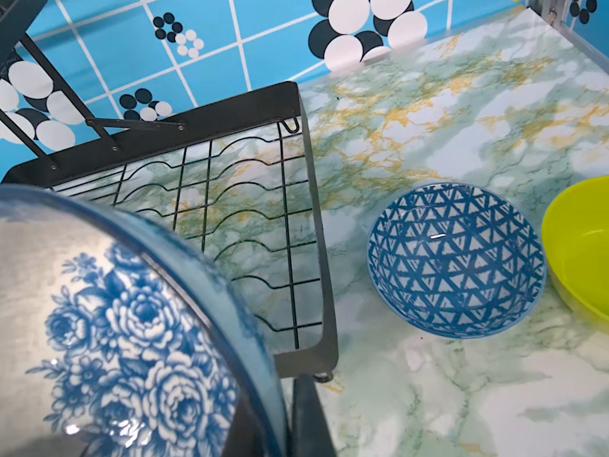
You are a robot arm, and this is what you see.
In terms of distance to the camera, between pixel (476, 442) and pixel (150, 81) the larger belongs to pixel (150, 81).
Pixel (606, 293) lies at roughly 32.2 centimetres from the camera.
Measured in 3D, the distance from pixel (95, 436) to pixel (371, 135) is 39.9 centimetres.
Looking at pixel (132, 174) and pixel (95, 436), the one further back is pixel (132, 174).
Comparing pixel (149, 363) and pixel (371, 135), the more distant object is pixel (371, 135).
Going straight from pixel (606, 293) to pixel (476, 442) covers 14.2 centimetres.
